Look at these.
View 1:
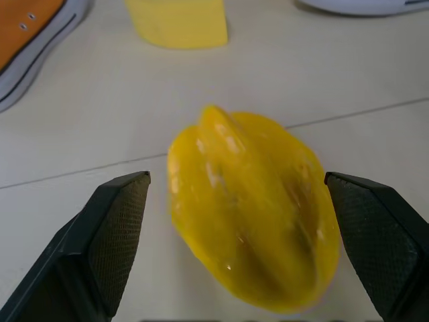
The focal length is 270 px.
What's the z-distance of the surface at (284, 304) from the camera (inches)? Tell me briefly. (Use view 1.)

3.8 in, roughly.

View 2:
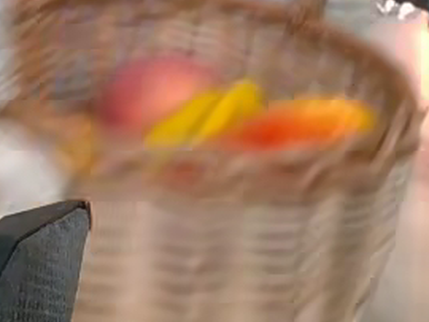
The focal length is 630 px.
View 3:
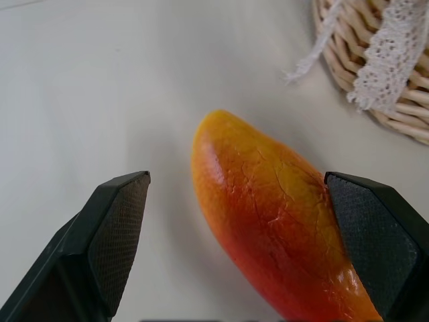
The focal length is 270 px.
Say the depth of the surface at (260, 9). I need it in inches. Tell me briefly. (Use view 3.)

Around 8.1 in.

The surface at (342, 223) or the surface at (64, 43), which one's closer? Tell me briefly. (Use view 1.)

The surface at (342, 223), by the look of it.

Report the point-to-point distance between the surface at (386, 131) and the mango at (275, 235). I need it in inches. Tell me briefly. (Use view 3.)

Roughly 4.8 in.

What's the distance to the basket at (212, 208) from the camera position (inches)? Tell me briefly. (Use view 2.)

7.1 in or so.

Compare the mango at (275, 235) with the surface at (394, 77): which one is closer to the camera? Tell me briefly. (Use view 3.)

The mango at (275, 235) is nearer the lens.

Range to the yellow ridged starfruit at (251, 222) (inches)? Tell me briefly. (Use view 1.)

I'd estimate 3.8 in.

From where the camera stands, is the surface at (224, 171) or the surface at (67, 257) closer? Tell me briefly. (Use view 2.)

The surface at (67, 257), I think.

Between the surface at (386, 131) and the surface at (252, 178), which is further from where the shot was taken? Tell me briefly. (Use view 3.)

The surface at (386, 131), it's more distant.

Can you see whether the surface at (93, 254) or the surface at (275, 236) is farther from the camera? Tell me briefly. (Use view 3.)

The surface at (275, 236), I'd say.

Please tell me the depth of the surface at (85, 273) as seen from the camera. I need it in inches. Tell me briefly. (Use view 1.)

I'd estimate 2.3 in.

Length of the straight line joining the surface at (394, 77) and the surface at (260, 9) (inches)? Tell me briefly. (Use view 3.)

About 4.7 in apart.

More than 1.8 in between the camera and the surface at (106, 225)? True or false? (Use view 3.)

True

